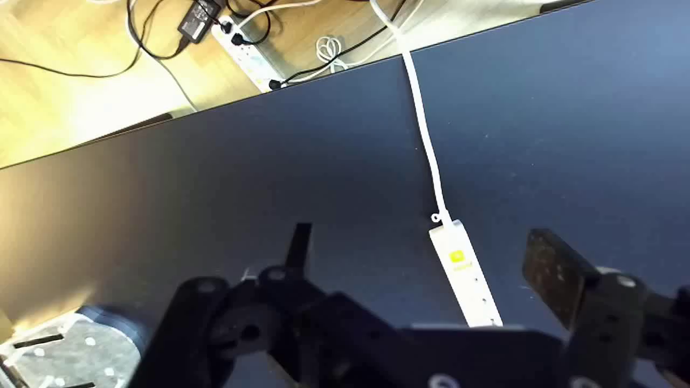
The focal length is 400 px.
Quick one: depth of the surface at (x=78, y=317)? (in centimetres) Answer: 66.3 centimetres
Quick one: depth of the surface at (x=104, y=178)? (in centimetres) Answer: 59.1 centimetres
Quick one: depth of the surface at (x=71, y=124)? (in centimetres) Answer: 151.2 centimetres
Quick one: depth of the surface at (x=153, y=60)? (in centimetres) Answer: 141.7 centimetres
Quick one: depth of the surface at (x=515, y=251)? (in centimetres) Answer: 62.1 centimetres
